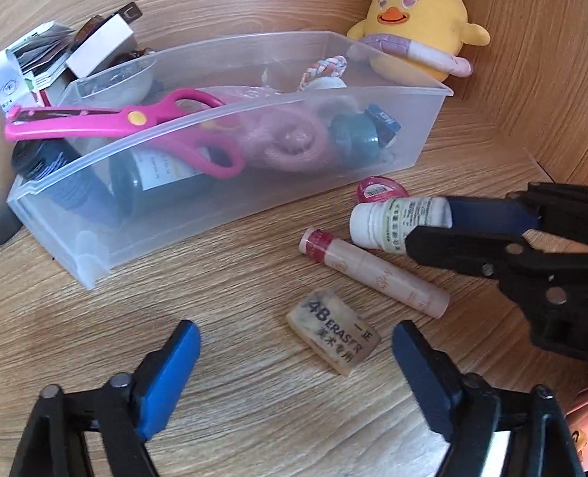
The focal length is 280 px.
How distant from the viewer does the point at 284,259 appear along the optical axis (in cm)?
15.0

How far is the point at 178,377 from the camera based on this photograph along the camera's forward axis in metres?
0.082

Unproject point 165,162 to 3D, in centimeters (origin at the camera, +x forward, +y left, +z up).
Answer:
(10.8, 5.5, 3.3)

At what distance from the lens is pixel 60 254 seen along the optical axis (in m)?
0.103

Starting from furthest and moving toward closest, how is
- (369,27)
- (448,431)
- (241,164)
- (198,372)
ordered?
(369,27), (241,164), (198,372), (448,431)

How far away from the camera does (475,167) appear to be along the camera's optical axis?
22.2 cm

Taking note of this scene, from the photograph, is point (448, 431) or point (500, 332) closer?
point (448, 431)

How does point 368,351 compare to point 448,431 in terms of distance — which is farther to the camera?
point 368,351

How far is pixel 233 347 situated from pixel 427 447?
10.5 cm

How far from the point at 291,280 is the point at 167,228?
2.87 inches

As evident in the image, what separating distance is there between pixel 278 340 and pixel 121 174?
10.2 centimetres

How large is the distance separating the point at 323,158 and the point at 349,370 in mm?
113

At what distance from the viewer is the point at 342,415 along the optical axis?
10.2 centimetres

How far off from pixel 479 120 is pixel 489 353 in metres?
0.331

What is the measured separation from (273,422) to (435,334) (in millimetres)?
91

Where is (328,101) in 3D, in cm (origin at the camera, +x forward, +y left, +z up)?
(12.1, -1.7, 6.6)

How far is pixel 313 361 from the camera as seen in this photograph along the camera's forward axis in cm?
11.7

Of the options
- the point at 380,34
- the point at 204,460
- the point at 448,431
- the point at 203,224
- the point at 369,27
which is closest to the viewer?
the point at 448,431

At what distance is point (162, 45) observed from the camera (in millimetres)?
258

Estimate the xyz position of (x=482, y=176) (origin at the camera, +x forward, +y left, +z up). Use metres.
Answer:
(0.214, -0.178, 0.061)

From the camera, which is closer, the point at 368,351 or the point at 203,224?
the point at 368,351

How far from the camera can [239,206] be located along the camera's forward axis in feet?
0.512

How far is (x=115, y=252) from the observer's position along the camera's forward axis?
0.427ft
